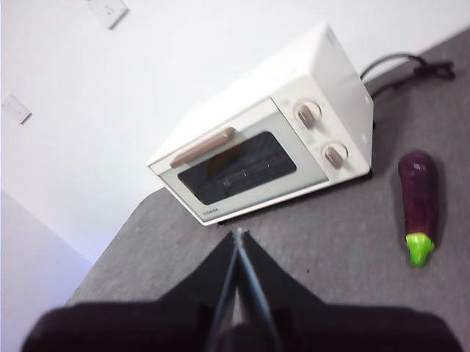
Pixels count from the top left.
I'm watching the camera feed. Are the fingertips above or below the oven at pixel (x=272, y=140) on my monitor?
Below.
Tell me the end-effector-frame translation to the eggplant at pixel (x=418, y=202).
8.0 in right; 3.7 in down; 8.9 in forward.
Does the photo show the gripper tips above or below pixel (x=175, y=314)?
Above.
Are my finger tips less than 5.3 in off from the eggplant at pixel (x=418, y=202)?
No.
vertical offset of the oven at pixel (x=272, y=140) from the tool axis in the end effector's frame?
2.3 in down.
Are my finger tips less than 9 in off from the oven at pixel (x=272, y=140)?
No.
